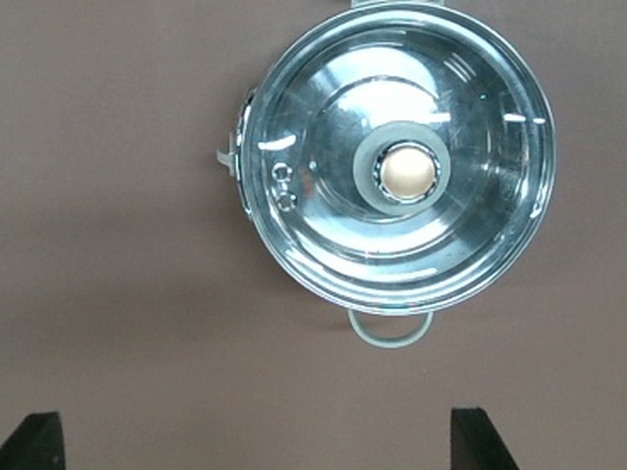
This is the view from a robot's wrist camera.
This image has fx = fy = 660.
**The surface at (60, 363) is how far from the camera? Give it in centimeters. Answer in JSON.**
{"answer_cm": 67.1}

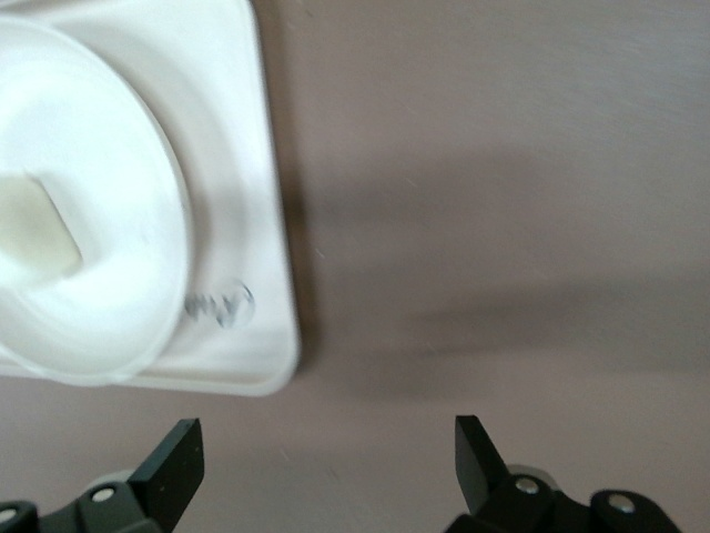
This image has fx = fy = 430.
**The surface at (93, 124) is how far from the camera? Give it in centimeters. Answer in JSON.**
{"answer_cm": 23.7}

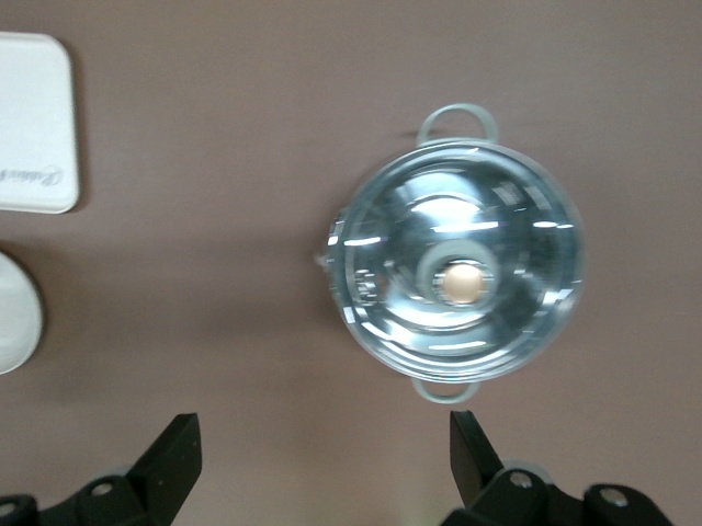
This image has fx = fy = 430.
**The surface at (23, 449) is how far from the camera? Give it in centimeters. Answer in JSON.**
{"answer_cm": 65.7}

